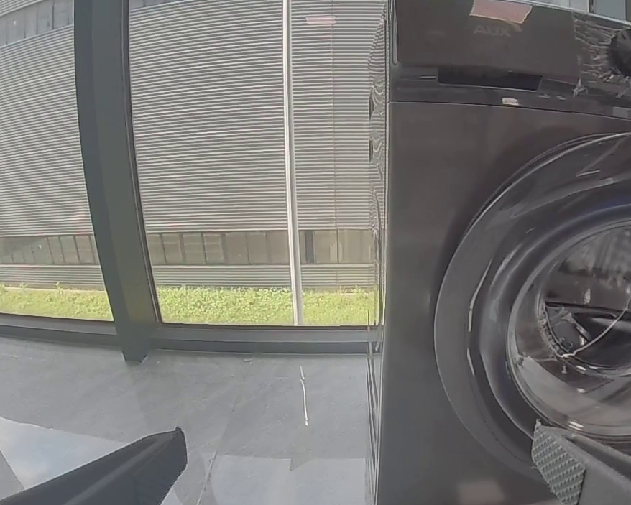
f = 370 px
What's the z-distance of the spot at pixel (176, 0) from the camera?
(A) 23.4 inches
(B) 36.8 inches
B
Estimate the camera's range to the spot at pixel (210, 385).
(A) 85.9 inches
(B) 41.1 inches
B
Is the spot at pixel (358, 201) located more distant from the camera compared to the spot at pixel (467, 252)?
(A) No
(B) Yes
B
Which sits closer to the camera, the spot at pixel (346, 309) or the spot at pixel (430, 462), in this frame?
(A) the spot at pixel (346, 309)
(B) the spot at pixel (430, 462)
B
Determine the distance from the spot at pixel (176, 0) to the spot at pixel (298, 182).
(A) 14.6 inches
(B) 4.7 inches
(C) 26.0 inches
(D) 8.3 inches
C
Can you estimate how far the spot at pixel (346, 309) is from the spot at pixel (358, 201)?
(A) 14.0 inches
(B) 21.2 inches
A
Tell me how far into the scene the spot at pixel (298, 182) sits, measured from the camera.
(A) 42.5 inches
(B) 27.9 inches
A
